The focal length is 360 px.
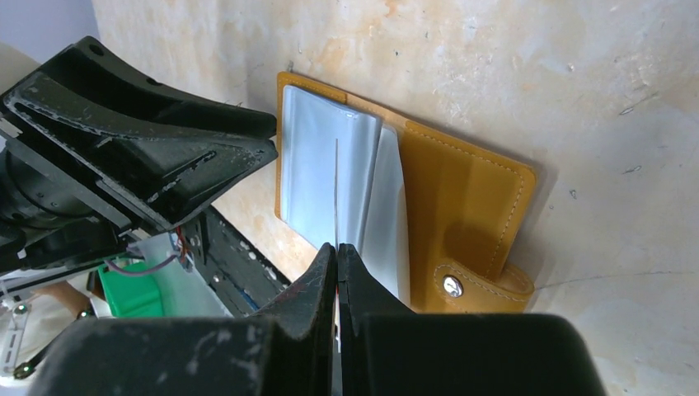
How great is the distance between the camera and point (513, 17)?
0.387 ft

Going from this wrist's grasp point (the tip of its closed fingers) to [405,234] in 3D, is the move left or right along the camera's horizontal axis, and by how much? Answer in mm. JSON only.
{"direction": "right", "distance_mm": 31}

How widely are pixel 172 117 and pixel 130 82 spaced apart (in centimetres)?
2.8

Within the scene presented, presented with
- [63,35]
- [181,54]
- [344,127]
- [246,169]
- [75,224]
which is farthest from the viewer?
[63,35]

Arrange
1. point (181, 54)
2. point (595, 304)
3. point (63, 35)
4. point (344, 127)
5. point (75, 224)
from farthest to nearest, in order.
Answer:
point (63, 35) > point (75, 224) > point (181, 54) > point (344, 127) > point (595, 304)

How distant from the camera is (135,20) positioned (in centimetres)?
40.0

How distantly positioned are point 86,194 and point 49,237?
22.5 cm

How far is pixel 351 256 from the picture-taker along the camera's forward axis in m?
0.123

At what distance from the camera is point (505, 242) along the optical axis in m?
0.136

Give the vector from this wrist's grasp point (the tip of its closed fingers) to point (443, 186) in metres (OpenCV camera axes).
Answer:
(0.044, -0.027, 0.002)

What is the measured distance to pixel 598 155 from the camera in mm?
111

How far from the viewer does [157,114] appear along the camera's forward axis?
216mm

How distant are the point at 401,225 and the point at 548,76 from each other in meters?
0.085

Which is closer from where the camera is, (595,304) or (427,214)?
(595,304)

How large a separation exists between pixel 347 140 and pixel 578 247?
11.0 centimetres

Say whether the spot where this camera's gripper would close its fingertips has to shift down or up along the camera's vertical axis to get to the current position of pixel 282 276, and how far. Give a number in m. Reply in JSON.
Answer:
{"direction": "down", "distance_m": 0.044}

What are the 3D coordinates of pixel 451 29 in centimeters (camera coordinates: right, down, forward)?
(3.9, -6.5, 13.5)

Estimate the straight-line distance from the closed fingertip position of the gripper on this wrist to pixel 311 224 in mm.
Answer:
78

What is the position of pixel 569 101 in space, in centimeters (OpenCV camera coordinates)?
(7.0, -3.2, 11.3)

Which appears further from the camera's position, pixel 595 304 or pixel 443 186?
pixel 443 186

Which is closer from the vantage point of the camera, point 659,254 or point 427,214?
point 659,254

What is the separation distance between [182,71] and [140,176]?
0.177m

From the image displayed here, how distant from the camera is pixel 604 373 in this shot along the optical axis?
0.418 feet

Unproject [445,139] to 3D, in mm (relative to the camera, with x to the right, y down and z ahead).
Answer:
(39, -25, 145)

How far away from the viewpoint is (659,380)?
11.5 cm

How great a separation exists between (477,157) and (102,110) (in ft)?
0.610

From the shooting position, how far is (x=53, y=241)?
1.159 feet
